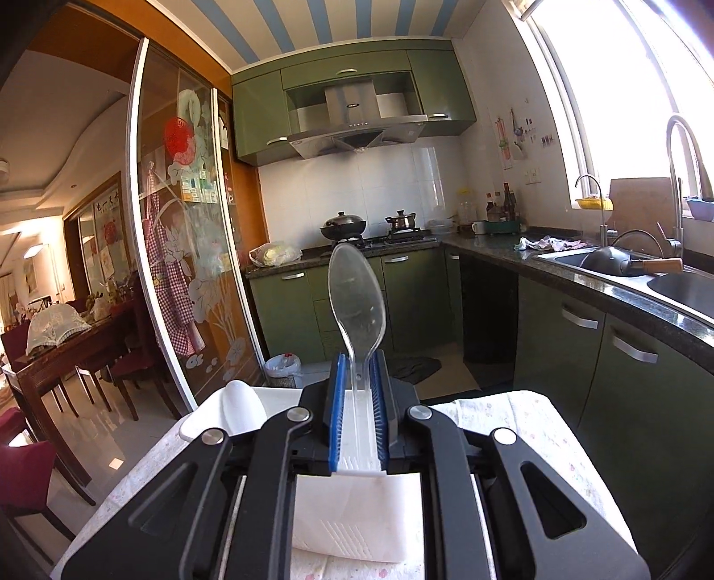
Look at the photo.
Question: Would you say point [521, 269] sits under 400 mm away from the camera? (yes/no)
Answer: No

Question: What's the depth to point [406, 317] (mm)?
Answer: 1800 mm

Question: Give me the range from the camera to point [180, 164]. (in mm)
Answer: 1092 mm

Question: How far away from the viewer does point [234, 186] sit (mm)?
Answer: 1736 mm

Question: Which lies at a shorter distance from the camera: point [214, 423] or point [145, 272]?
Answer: Point [214, 423]

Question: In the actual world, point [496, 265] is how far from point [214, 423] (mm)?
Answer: 1019 mm

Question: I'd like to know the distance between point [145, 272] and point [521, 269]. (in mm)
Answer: 1319 mm

